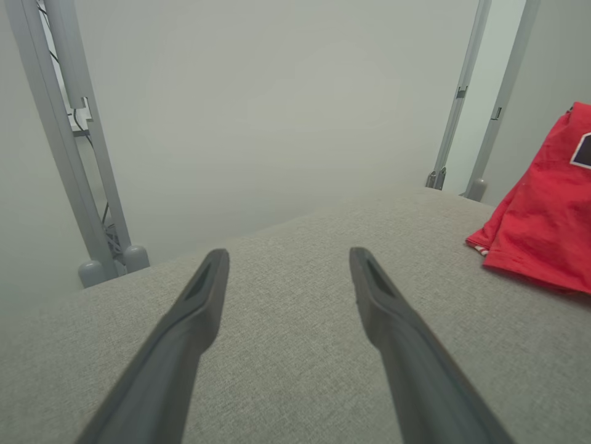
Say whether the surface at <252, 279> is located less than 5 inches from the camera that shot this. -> No.
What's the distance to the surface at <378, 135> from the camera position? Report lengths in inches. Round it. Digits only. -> 33
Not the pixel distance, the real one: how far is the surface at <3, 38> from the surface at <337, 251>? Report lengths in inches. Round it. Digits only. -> 19
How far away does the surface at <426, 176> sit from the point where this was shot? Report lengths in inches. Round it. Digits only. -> 41
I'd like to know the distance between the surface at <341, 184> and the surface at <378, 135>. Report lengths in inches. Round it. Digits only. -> 7
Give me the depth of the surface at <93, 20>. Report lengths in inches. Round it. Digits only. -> 16
